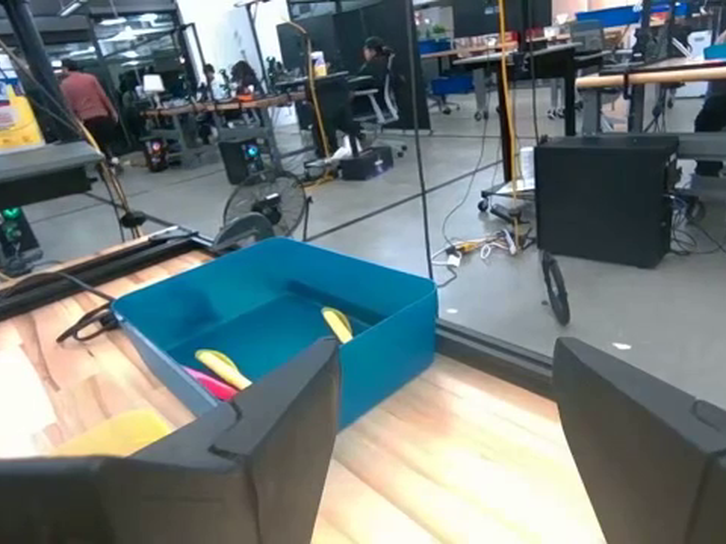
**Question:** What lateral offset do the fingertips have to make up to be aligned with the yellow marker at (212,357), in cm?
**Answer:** For the yellow marker at (212,357): 17.9 cm to the left.

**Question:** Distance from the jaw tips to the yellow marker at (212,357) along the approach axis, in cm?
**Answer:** It's 28.2 cm.

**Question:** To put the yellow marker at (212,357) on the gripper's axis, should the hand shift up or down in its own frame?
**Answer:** For pointing at the yellow marker at (212,357), the required vertical shift in the tool frame is down.

